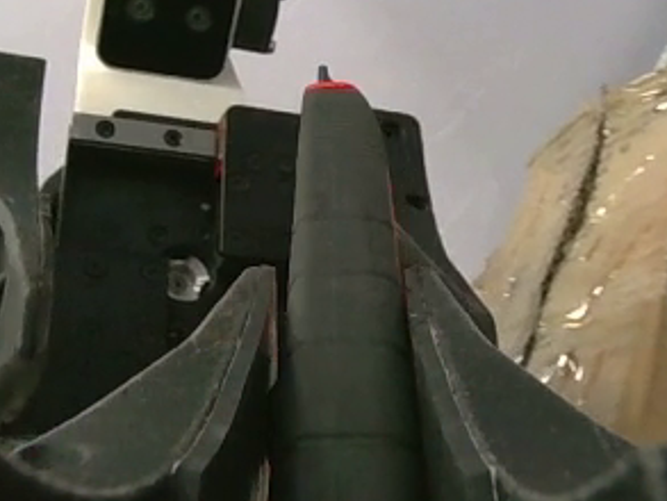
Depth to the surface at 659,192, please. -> 28.0 centimeters.
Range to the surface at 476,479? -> 7.0 centimeters.
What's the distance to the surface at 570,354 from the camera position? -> 27.0 centimeters.
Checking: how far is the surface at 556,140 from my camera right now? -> 37.0 centimeters.
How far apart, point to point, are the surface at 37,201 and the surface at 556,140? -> 23.6 centimeters.
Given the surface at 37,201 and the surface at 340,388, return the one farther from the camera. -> The surface at 37,201.
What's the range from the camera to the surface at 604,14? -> 91.3 centimeters.
